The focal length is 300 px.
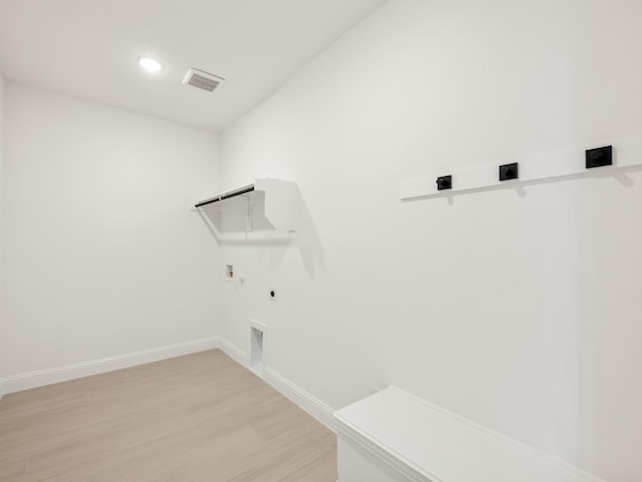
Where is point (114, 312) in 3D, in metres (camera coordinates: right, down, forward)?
(-2.14, 0.74, 3.05)

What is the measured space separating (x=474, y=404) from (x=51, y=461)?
2.41 metres

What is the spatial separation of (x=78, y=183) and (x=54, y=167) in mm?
219

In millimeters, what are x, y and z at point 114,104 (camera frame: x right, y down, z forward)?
(-2115, -1396, 3004)

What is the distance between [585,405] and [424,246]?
2.72ft

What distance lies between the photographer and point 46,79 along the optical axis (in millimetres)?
2520

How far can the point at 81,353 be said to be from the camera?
286 centimetres

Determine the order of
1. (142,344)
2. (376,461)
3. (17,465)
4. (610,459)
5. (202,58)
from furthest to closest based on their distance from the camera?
(142,344) → (202,58) → (17,465) → (376,461) → (610,459)

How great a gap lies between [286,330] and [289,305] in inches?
8.8

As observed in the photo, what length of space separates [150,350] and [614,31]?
407cm

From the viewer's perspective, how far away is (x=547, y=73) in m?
1.19

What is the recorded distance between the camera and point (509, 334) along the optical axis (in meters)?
1.28

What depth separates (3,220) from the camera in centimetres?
251

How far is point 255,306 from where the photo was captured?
300 cm

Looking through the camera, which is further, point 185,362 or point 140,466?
point 185,362

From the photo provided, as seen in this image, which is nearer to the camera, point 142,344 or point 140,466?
point 140,466

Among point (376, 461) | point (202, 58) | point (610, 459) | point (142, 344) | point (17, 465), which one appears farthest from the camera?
point (142, 344)

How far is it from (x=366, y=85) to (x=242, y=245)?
80.4 inches

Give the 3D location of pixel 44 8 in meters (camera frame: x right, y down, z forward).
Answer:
(-1.67, -1.40, 1.76)

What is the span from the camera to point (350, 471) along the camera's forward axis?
1417 mm

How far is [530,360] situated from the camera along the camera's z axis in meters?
1.22

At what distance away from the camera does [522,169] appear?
1.24m

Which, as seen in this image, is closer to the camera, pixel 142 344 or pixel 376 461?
pixel 376 461
